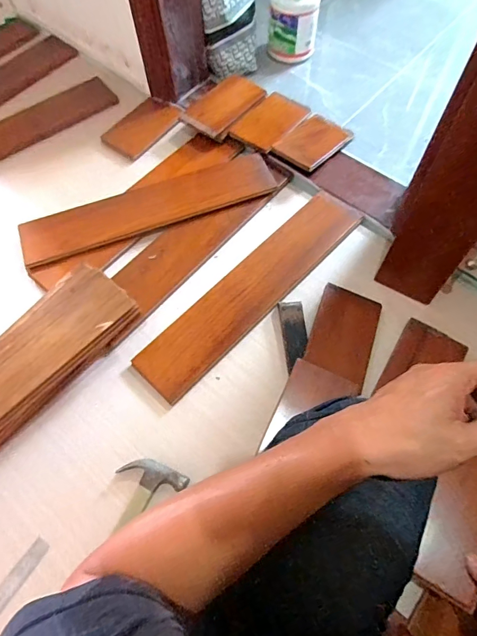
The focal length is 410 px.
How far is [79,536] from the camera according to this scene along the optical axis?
743 mm

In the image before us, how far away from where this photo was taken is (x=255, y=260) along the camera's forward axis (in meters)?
0.986

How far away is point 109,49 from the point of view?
1258mm

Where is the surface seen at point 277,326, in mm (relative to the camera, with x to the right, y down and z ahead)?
(87, 18, 910)

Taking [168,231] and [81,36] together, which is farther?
[81,36]

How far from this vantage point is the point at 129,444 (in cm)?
80.0

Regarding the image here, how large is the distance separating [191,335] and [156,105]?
0.760 metres

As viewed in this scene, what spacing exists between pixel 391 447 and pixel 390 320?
2.113 feet

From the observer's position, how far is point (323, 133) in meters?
1.140

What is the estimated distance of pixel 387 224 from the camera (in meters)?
1.023

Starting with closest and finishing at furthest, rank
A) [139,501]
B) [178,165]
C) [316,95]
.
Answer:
[139,501], [178,165], [316,95]

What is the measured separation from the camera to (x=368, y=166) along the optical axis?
1099 millimetres

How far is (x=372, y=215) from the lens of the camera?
1.025 m

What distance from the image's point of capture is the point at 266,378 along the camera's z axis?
87.1 centimetres

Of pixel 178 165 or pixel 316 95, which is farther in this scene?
pixel 316 95

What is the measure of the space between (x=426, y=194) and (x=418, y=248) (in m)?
0.112

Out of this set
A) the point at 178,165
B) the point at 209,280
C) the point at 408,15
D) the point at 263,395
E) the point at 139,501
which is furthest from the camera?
the point at 408,15

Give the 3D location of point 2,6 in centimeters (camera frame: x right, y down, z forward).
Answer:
(-78.8, -104.3, 137.9)

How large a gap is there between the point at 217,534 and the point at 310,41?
140.4 centimetres

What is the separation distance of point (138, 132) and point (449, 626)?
1298 mm

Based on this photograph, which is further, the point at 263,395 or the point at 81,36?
the point at 81,36

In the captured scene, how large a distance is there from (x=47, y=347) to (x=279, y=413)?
0.457 m

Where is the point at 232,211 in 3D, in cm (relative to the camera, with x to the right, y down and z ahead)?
(-1.4, -26.8, 103.3)
